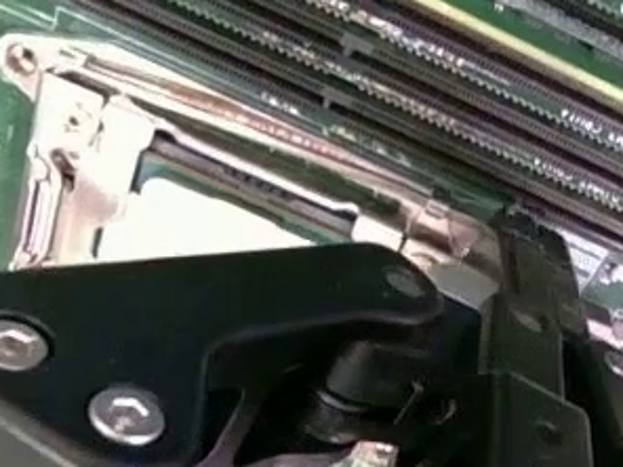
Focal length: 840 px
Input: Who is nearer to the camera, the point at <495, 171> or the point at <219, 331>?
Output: the point at <219, 331>
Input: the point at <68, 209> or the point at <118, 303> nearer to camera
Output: the point at <118, 303>
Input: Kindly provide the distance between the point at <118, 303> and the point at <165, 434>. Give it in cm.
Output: 1.9 centimeters
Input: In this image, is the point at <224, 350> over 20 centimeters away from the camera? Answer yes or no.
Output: no
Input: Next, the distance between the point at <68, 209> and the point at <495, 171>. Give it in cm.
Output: 8.3 centimeters
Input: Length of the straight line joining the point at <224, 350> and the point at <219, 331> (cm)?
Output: 0.2 centimeters
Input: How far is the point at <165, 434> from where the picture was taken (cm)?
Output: 7.5 centimeters
